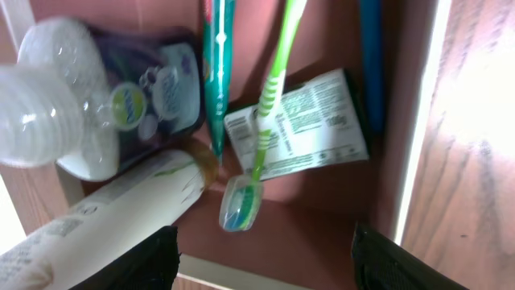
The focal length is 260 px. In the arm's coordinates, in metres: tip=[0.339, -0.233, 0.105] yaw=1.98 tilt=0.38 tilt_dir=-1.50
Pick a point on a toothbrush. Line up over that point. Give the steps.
Toothbrush: at (244, 192)
Spot straight below the gripper: (302, 158)
Gap right in the image ≈ -0.033 m
Gap up in the image ≈ -0.022 m
Image right, in the arm's axes = (cos(yaw), sin(yaw)) = (cos(1.98), sin(1.98)) = (-0.398, 0.917)
Image up, in the arm's axes = (-sin(yaw), cos(yaw)) = (-0.917, -0.398)
Move = gap right × image right + gap up × image up = -0.033 × (-0.398, 0.917) + (-0.022) × (-0.917, -0.398) = (0.033, -0.022) m
New position = tip + move = (0.339, -0.233) + (0.033, -0.022) = (0.372, -0.255) m
Length of the move = √(0.033² + (-0.022)²) = 0.040 m
Already lined up (within 0.02 m)? 0.040 ≥ 0.02, so no
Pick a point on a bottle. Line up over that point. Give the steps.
Bottle: at (102, 89)
Spot straight below the gripper: (302, 158)
Gap right in the image ≈ -0.078 m
Gap up in the image ≈ 0.048 m
Image right, in the arm's axes = (cos(yaw), sin(yaw)) = (cos(1.98), sin(1.98)) = (-0.398, 0.917)
Image up, in the arm's axes = (-sin(yaw), cos(yaw)) = (-0.917, -0.398)
Move = gap right × image right + gap up × image up = -0.078 × (-0.398, 0.917) + 0.048 × (-0.917, -0.398) = (-0.013, -0.091) m
New position = tip + move = (0.339, -0.233) + (-0.013, -0.091) = (0.326, -0.324) m
Length of the move = √((-0.013)² + (-0.091)²) = 0.092 m
Already lined up (within 0.02 m)? 0.092 ≥ 0.02, so no
